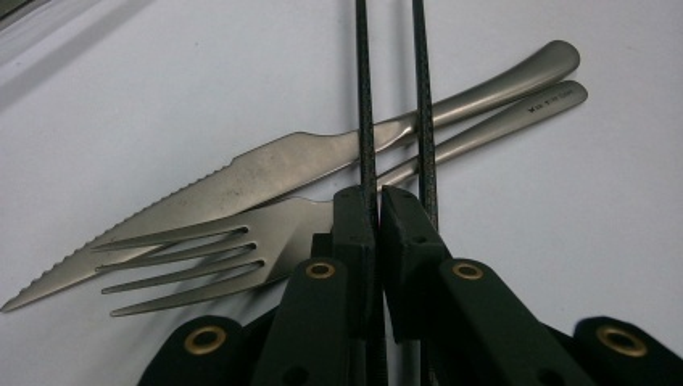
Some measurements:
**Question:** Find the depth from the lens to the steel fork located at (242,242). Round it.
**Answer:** 0.10 meters

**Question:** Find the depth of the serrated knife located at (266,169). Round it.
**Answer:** 0.12 meters

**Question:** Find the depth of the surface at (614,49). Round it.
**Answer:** 0.18 meters

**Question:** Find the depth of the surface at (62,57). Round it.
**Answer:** 0.13 meters

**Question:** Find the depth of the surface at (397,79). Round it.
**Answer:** 0.15 meters

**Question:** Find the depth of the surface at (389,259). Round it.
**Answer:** 0.09 meters

